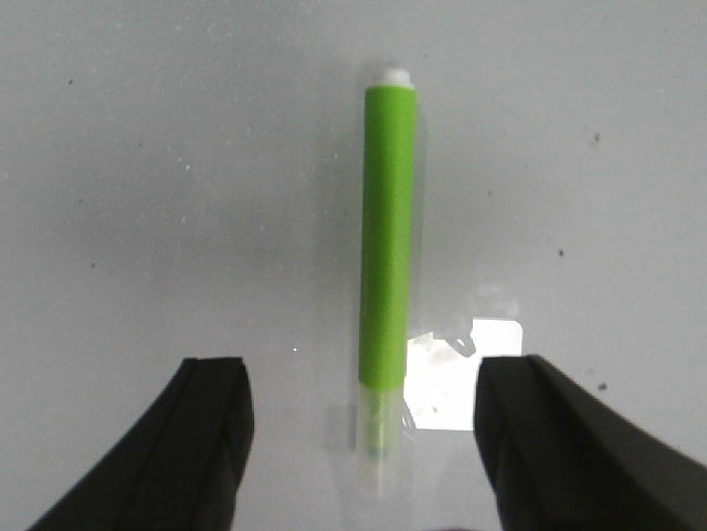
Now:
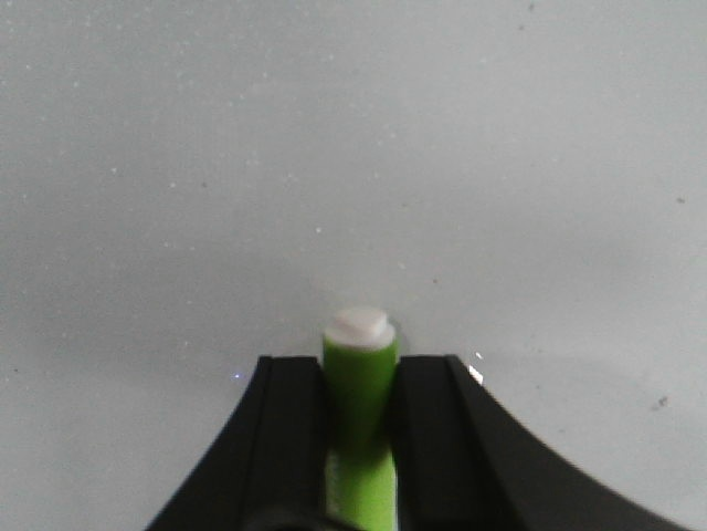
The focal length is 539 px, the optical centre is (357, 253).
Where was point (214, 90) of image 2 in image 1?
out of view
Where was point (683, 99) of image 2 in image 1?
out of view
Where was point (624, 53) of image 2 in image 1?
out of view
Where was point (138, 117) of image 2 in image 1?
out of view
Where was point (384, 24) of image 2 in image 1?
out of view
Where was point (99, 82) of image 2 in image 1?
out of view
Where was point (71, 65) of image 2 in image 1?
out of view
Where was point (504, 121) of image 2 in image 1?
out of view
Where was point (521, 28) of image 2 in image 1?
out of view
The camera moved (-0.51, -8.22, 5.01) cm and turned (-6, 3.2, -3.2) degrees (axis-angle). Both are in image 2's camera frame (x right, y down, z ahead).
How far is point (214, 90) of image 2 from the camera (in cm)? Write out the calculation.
In image 1: out of view, so can't triangulate
Depth by eye ≈ 11.0 cm
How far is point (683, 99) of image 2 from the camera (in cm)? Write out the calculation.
In image 1: out of view, so can't triangulate
Depth by eye ≈ 11.2 cm
